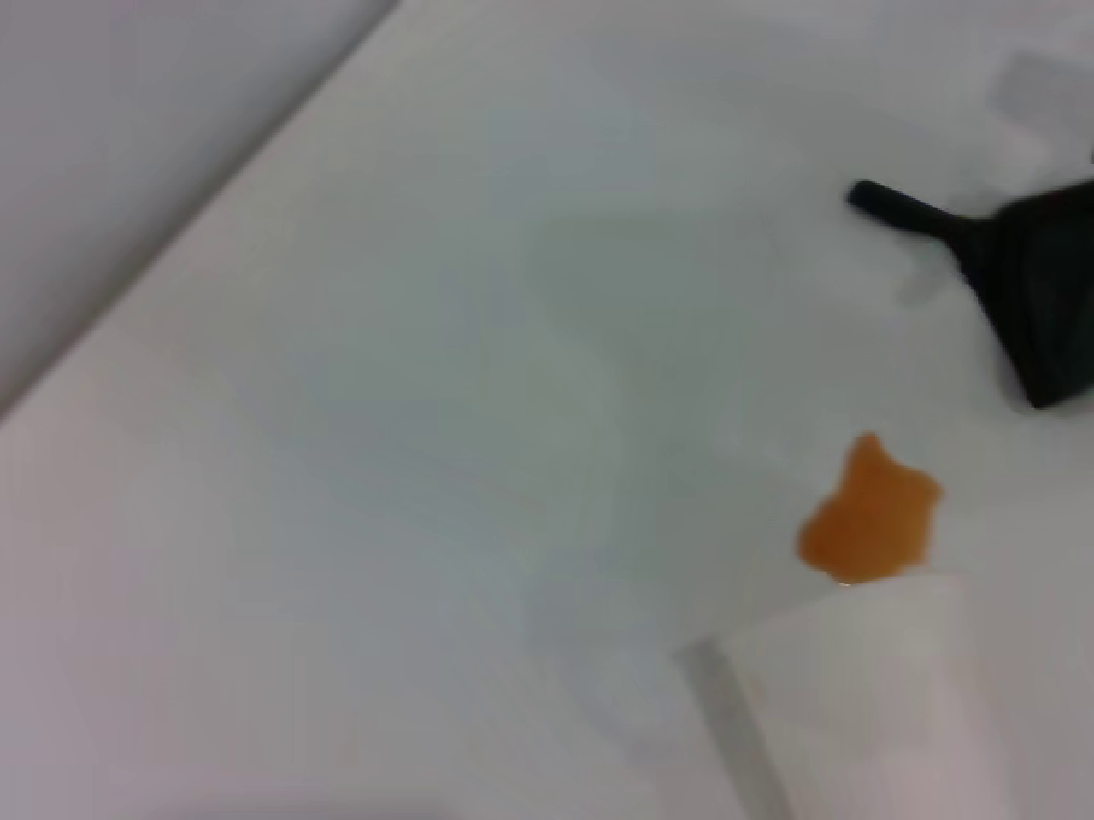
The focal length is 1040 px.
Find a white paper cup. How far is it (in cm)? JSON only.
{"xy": [855, 708], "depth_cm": 34.0}
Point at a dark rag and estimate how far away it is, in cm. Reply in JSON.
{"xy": [1046, 306], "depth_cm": 40.5}
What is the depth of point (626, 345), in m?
0.41
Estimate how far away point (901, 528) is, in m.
0.37
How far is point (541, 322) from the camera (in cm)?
41.8
